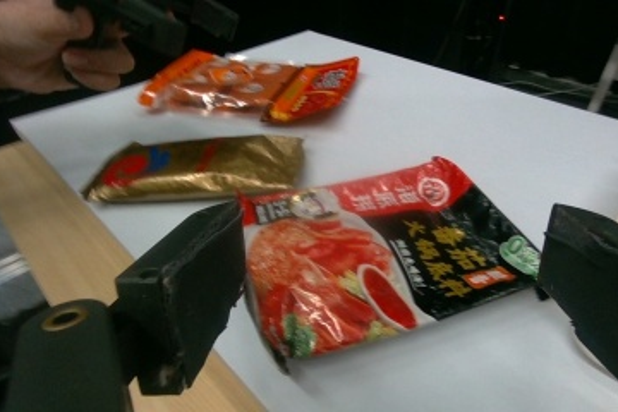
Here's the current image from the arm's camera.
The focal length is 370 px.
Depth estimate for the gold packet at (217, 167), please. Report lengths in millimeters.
336 mm.
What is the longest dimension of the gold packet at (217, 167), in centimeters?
18.8 cm.
